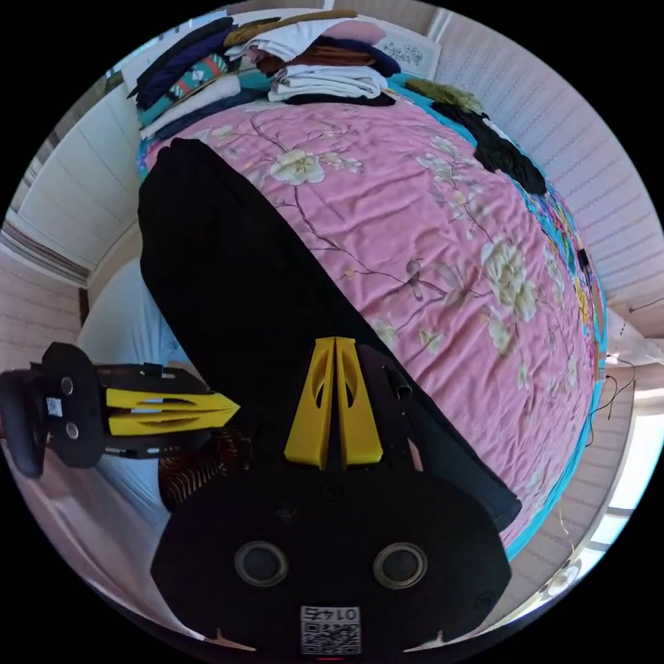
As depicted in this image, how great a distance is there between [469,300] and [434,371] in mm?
115

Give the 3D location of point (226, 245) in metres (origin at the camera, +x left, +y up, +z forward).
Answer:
(0.125, 0.108, 0.191)

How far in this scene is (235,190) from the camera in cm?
19.5

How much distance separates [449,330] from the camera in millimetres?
219

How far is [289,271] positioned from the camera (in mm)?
194

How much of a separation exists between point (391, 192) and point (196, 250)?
28.4 cm

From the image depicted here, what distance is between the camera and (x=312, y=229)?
208 mm

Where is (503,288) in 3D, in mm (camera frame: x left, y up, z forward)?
(-293, 84, 247)

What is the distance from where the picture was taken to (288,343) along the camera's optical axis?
187 mm

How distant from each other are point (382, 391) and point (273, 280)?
163 millimetres

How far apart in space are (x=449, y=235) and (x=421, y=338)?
182 millimetres

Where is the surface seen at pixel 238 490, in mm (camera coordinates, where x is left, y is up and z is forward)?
(27, -44, 42)

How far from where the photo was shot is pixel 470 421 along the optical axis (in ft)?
0.67

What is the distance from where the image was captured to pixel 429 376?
0.21 meters

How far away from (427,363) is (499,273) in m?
0.24

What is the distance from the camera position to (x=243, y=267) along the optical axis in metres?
0.19

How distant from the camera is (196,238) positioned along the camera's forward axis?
190 mm

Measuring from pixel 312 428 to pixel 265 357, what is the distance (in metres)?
0.13
